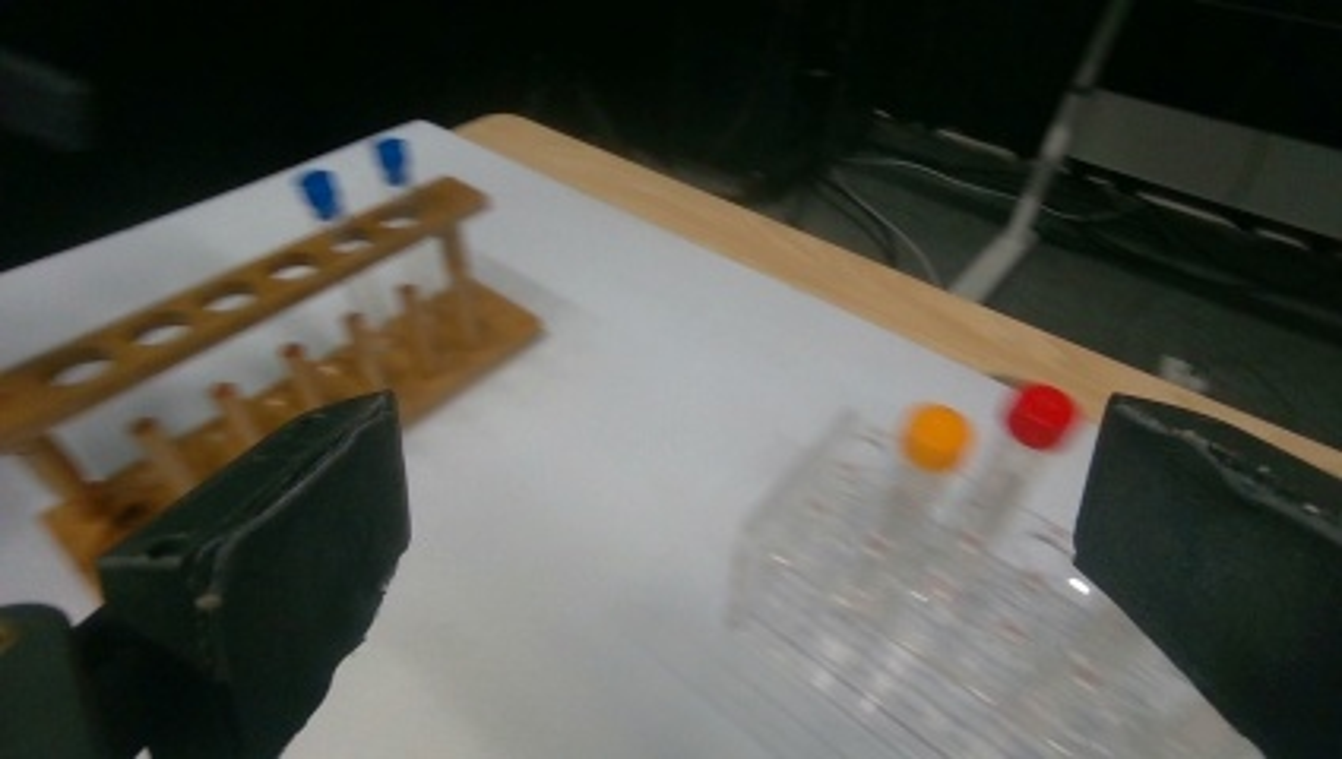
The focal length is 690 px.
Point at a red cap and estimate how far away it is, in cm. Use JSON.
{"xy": [1042, 415], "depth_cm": 21.0}
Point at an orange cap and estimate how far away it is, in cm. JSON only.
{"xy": [938, 434], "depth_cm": 21.1}
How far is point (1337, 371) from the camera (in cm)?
137.4
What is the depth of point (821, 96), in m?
1.659
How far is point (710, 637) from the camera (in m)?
0.287
